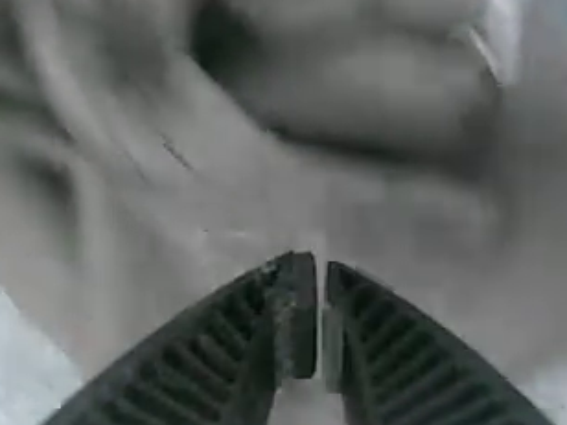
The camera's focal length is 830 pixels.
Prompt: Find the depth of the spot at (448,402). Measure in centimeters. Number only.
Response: 9.9

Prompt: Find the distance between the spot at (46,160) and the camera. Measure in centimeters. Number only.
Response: 17.5

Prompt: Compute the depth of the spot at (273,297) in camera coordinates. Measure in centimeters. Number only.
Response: 12.3

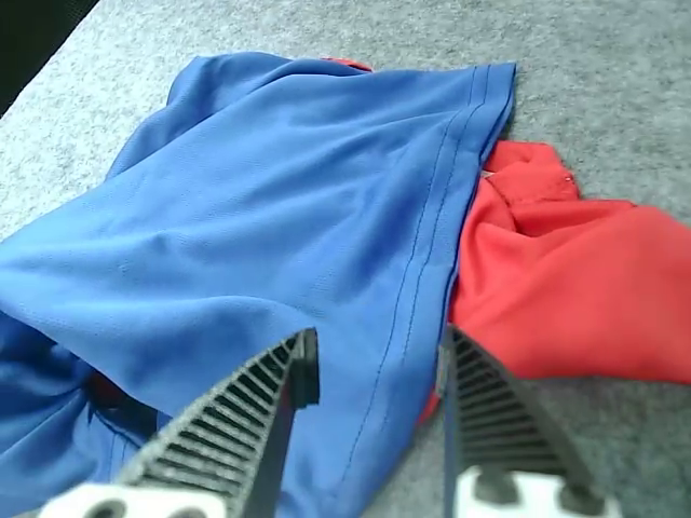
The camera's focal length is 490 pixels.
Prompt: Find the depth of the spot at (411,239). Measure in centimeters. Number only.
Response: 20.1

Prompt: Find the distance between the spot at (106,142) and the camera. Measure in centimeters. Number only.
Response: 31.3

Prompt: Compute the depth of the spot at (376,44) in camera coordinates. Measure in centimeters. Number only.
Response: 28.3

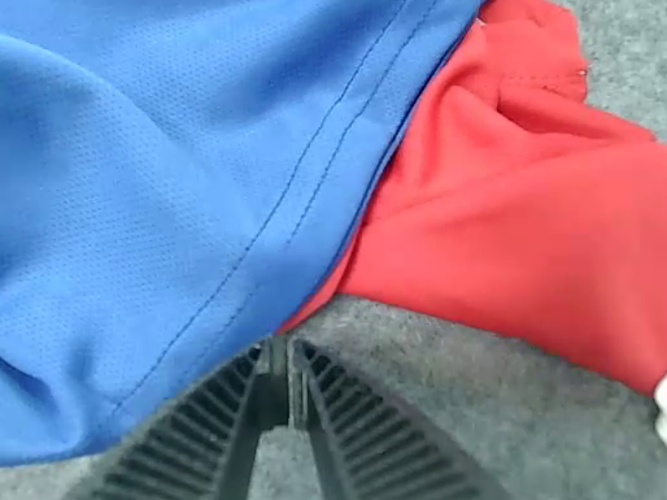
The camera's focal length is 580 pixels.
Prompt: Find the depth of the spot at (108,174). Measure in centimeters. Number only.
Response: 13.2

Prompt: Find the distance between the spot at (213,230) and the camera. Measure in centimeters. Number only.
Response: 13.1

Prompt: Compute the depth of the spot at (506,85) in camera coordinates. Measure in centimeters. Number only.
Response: 16.1

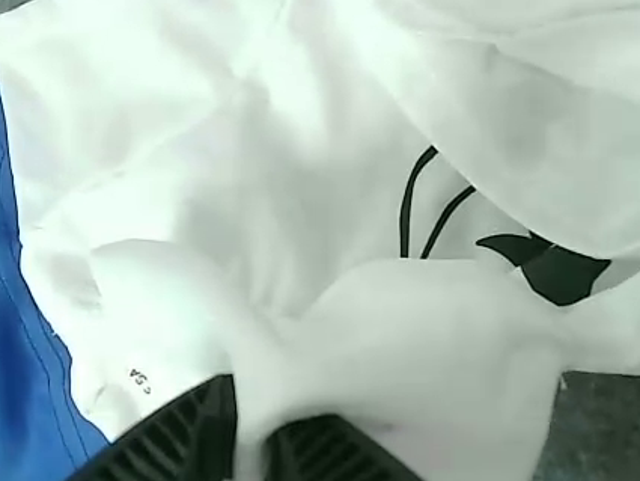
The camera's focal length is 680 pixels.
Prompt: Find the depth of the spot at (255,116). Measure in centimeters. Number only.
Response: 23.7

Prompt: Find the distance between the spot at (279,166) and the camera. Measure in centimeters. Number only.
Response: 23.4

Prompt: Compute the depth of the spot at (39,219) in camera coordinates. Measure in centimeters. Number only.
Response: 23.6

